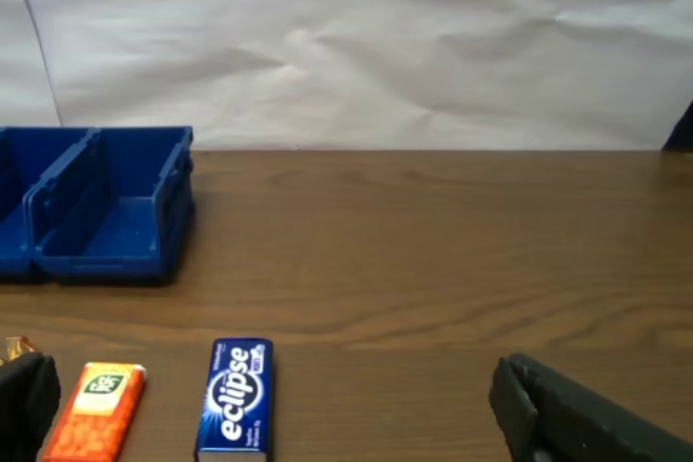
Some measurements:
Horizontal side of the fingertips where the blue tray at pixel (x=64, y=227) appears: left
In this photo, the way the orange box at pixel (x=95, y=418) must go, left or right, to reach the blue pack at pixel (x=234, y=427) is right.
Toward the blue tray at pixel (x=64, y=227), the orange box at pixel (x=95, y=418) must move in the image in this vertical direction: up.
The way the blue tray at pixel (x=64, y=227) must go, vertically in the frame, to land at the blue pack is down.
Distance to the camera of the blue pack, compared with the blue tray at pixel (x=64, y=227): closer.
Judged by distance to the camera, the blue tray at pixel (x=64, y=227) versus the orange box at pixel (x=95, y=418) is farther.
